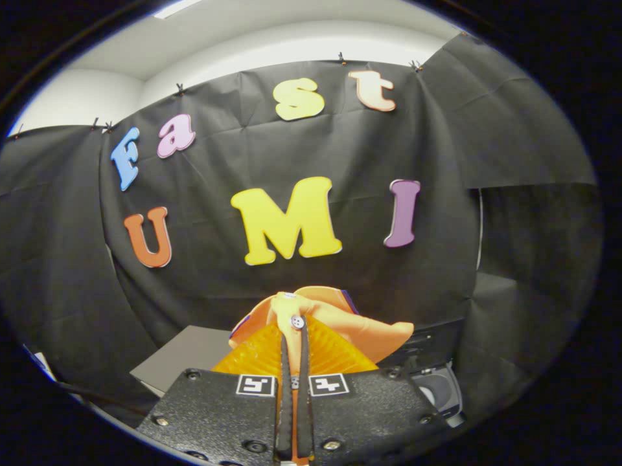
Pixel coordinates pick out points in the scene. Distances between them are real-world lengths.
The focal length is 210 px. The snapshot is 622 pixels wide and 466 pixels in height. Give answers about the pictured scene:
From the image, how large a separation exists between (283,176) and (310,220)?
0.19 m

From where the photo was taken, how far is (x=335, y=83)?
605mm

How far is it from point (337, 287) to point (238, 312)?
430mm

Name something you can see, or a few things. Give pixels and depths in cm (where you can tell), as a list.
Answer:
- small white button (297,321)
- black cloth wall (70,291)
- flat grey panel (181,362): 32.2 cm
- orange garment (343,334)

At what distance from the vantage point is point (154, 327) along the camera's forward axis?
796 mm

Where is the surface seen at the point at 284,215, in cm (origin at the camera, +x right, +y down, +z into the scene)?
(-8.7, -6.8, 69.1)

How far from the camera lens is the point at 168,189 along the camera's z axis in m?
0.69

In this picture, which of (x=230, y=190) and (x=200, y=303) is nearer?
(x=230, y=190)

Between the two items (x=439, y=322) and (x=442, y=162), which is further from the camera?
(x=439, y=322)

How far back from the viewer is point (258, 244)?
0.71m

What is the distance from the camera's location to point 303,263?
740 mm

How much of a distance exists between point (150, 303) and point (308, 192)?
99.3 centimetres

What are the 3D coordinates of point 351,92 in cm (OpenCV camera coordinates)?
(16.9, -61.9, 61.3)

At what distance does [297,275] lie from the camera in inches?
29.56

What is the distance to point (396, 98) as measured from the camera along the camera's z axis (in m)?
0.61

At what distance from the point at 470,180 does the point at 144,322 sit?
175.9 centimetres

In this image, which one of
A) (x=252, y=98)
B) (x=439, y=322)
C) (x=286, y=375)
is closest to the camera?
(x=286, y=375)

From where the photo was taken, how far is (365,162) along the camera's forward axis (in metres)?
0.67
